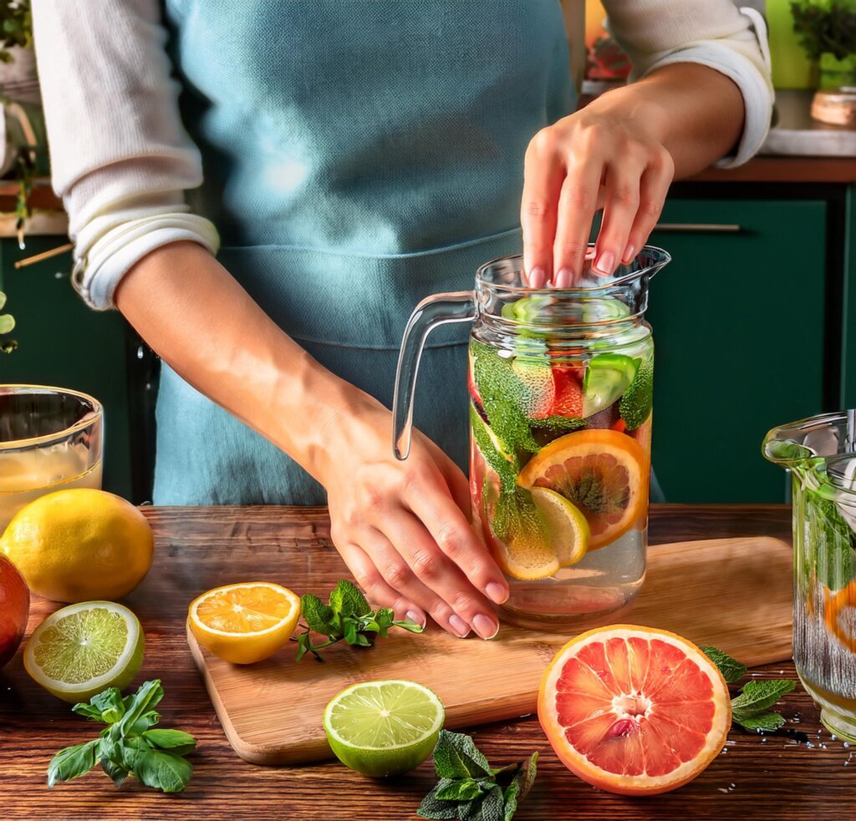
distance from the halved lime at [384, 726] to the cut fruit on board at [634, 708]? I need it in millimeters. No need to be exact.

About 130mm, straight-line.

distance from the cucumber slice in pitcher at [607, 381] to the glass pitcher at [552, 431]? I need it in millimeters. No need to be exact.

About 42mm, straight-line.

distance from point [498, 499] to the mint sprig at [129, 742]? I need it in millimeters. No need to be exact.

About 256mm, straight-line.

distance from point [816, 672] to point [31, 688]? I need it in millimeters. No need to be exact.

About 436mm, straight-line.

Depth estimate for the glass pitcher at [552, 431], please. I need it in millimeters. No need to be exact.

Maybe 958mm.

